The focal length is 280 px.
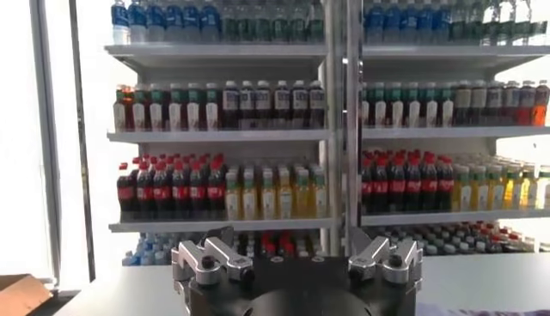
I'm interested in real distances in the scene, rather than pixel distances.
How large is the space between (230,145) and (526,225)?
1481 millimetres

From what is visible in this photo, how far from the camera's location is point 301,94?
3.756 feet

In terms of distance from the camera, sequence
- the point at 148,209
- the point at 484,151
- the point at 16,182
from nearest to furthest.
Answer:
the point at 148,209 < the point at 484,151 < the point at 16,182

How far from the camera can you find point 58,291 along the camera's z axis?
179.5 centimetres

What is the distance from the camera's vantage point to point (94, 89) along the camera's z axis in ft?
5.314

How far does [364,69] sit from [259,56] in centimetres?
55.9

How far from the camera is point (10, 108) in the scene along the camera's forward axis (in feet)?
5.494

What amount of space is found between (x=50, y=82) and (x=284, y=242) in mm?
1638

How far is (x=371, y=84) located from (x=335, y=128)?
0.266m

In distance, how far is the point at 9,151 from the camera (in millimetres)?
1702

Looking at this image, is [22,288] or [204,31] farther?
[22,288]

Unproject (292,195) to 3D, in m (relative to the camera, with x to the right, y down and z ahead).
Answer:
(0.072, 0.134, 1.167)

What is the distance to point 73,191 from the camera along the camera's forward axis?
172.7cm

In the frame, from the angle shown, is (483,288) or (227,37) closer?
(483,288)

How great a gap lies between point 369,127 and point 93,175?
1.551m

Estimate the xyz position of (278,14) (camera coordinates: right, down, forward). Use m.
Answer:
(0.013, -0.623, 1.186)

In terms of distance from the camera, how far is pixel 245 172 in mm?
1173

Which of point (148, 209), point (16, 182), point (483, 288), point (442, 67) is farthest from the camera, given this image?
point (16, 182)

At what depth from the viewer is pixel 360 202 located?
104.4 centimetres

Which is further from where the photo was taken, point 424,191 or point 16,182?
point 16,182

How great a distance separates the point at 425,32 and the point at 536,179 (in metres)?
0.781

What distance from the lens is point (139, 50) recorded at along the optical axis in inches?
44.17

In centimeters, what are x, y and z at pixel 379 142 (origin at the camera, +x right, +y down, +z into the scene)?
(54.1, -10.6, 146.7)
